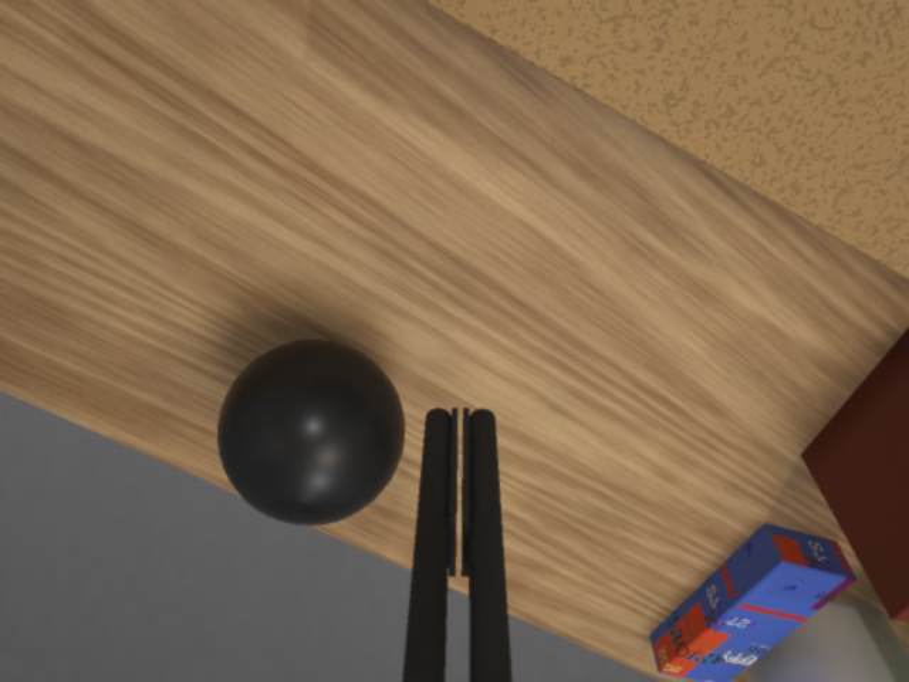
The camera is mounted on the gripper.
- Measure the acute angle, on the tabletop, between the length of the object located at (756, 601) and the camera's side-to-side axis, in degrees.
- About 69°.
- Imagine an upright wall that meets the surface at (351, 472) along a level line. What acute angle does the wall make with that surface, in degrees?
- About 54°.
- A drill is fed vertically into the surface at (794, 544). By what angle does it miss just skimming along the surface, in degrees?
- About 0°.
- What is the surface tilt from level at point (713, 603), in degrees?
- About 90°.
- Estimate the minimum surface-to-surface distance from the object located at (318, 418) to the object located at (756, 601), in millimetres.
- About 165 mm.
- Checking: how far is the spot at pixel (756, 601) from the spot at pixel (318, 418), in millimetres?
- About 213 mm.
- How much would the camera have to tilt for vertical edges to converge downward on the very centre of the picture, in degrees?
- About 38°.
